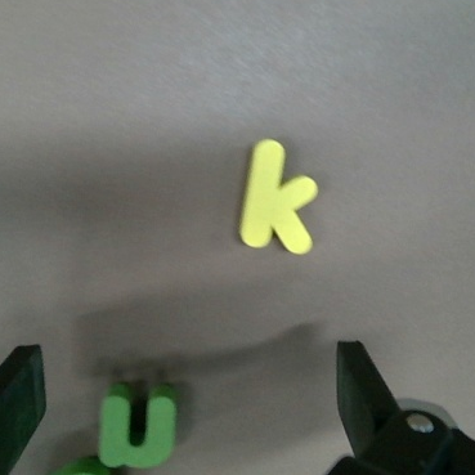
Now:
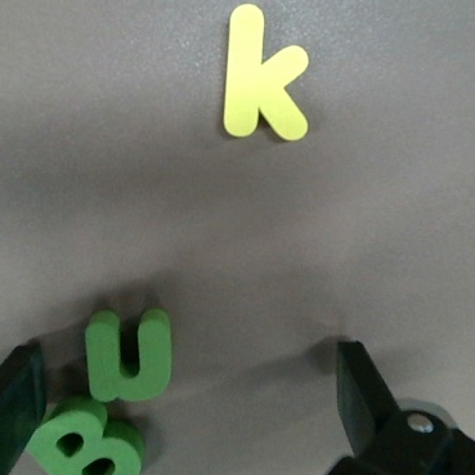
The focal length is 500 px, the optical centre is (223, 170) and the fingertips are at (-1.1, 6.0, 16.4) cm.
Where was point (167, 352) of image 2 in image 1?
[171, 426]
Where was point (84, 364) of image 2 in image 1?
[95, 431]
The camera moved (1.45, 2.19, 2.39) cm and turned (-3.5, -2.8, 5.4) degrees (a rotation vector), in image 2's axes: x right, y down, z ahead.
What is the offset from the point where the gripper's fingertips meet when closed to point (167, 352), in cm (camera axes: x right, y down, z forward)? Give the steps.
Match in image 1: (171, 426)
Lens distortion: small
Without the rotation = (171, 426) rotated by (3.5, 2.8, -5.4) degrees = (219, 390)
Shift in x = 219 − 167 = 52 px
Pixels from centre = 219 − 223 = -4 px
Depth = (focal length × move right − pixels from centre × move ahead) / shift = (500 × 1.45 − (-4) × 2.39) / 52 = (725 − (-9.56)) / 52 = 734.56 / 52 = 14.1 cm
Right of the camera = (x − centre x) × depth / focal length = (167 − 223) × 14.1 / 500 = -1.6 cm
Down from the camera = (y − centre y) × depth / focal length = (352 − 170) × 14.1 / 500 = 5.1 cm
From the fingertips = (right, down, depth) − fingertips = (-1.6, 5.1, 14.1) − (-1.1, 6.0, 16.4) = (-0.5, -0.9, -2.3) cm
Is that point where the fingertips would close? maybe
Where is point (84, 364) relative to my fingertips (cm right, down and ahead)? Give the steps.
Match in image 1: (95, 431)
Lens distortion: small
Without the rotation = (95, 431) rotated by (3.5, 2.8, -5.4) degrees = (147, 400)
Shift in x = 147 − 84 = 63 px
Pixels from centre = 147 − 223 = -76 px
Depth = (focal length × move right − pixels from centre × move ahead) / shift = (500 × 1.45 − (-76) × 2.39) / 63 = (725 − (-181.64)) / 63 = 906.64 / 63 = 14.4 cm
Right of the camera = (x − centre x) × depth / focal length = (84 − 223) × 14.4 / 500 = -4.0 cm
Down from the camera = (y − centre y) × depth / focal length = (364 − 170) × 14.4 / 500 = 5.6 cm
From the fingertips = (right, down, depth) − fingertips = (-4.0, 5.6, 14.4) − (-1.1, 6.0, 16.4) = (-2.9, -0.4, -2.0) cm
Is that point where the fingertips would close? maybe
